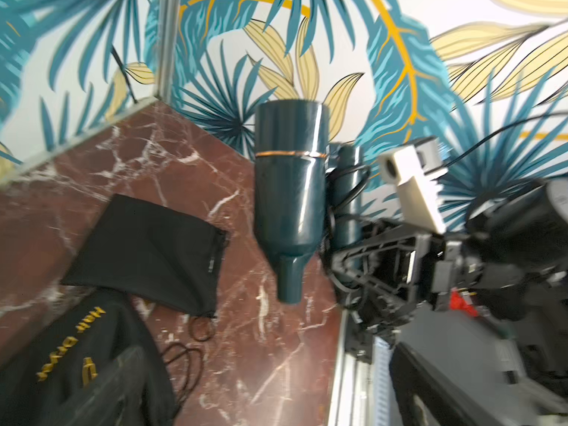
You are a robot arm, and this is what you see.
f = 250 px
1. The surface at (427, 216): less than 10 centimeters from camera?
No
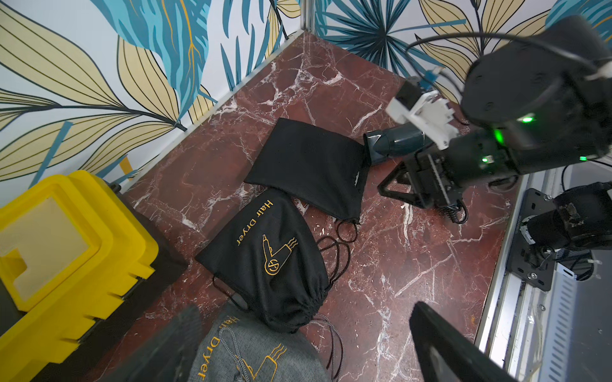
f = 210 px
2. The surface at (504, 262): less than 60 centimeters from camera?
Yes
